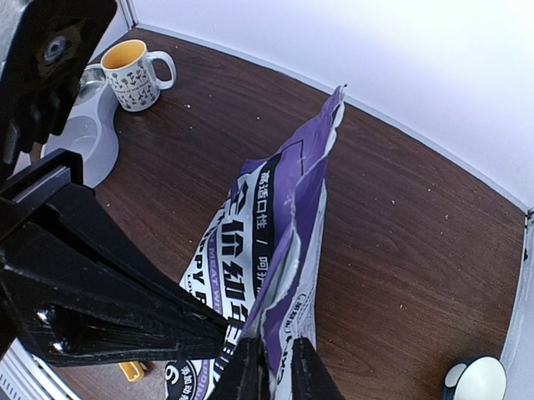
- does the gripper need to shift left to line up with the small dark cup
Write 1 for yes and 0 for no.
- 0
- How far is the small dark cup in front of your fingers, counting only the gripper's forward direction? Tell me briefly.
- 0.089 m forward.
- Gripper-frame vertical error to the small dark cup? Tell me briefly.
- Roughly 0.273 m down.
